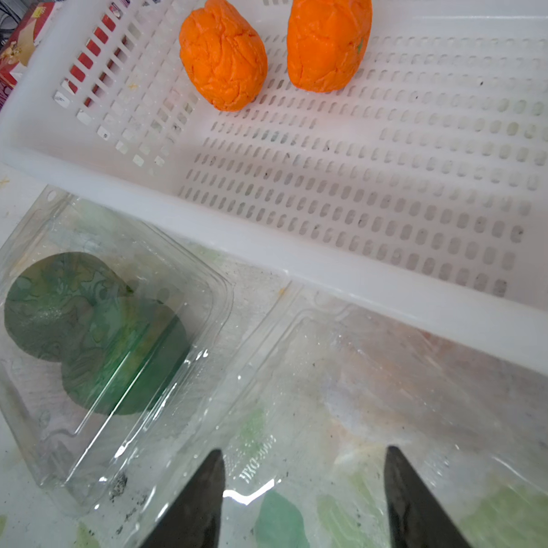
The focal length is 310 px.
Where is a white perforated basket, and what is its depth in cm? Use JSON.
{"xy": [508, 192], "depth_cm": 18.5}
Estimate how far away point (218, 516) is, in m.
0.09
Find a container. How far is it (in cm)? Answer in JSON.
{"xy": [94, 309], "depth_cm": 18.5}
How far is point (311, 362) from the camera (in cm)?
19.4
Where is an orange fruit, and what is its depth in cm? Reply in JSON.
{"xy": [223, 54], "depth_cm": 22.9}
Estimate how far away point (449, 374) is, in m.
0.17
